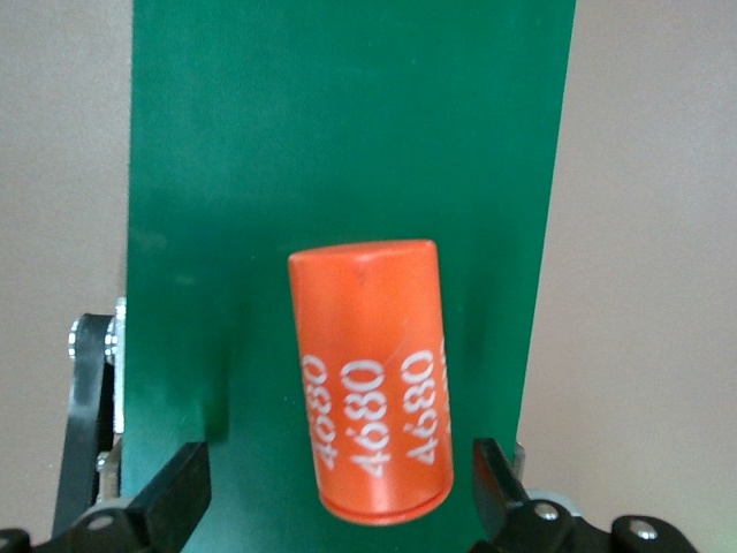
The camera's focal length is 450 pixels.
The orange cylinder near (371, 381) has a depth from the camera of 12 centimeters.
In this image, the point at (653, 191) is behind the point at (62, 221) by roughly 7 centimeters.
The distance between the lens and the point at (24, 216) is 20 centimeters.
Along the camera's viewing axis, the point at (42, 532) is 22 centimeters out.
